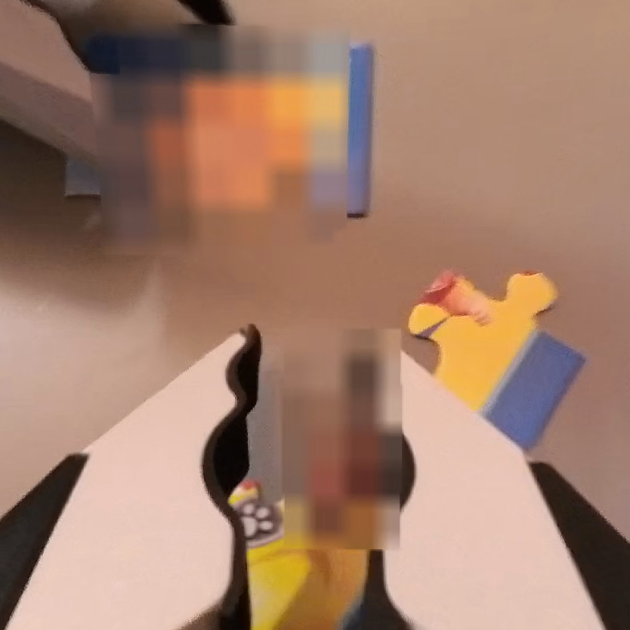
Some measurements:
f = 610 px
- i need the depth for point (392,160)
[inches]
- Maybe 7.4 inches.
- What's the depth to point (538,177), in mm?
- Its depth is about 187 millimetres.
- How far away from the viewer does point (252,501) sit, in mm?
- The camera is 153 millimetres from point (252,501).
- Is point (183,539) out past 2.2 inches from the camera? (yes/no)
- yes
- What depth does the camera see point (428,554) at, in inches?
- About 2.9 inches from the camera.
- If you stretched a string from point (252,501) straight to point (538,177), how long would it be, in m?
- Around 0.125 metres.
